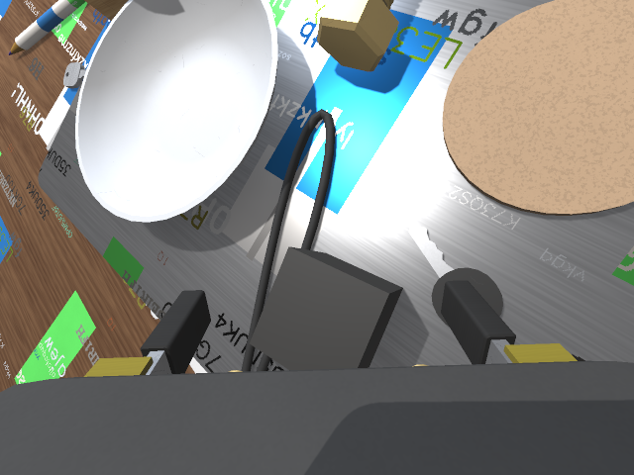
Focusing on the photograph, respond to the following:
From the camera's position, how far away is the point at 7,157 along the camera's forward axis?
0.279 meters

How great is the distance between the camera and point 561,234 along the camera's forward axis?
113mm

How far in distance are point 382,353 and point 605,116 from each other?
0.123 metres

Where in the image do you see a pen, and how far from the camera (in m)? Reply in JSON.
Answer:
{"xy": [45, 24], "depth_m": 0.264}

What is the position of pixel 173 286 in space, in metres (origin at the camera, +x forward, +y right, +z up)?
(0.182, -0.087, -0.030)

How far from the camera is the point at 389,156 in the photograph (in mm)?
140

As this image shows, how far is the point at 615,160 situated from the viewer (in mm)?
106

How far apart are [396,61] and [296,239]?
0.325 feet

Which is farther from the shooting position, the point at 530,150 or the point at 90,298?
the point at 90,298

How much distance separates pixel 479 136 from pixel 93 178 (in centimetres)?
20.7

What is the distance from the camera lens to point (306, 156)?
157 mm

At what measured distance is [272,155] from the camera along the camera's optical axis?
0.165 m

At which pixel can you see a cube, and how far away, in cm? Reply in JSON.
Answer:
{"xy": [324, 313], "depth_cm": 10.3}

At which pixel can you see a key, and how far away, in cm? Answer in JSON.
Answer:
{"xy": [454, 274], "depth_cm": 12.2}

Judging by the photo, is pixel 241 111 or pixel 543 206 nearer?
pixel 543 206

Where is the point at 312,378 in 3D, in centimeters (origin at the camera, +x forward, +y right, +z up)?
(4.7, -0.1, -2.2)

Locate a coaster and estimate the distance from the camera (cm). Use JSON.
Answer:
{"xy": [549, 109], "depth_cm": 11.5}

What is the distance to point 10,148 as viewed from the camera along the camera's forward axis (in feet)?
0.913

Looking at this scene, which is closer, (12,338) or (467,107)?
(467,107)

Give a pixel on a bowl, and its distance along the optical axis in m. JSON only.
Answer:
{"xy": [174, 102], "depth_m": 0.193}

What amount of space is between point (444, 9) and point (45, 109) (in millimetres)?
322

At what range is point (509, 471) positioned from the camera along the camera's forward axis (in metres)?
0.034
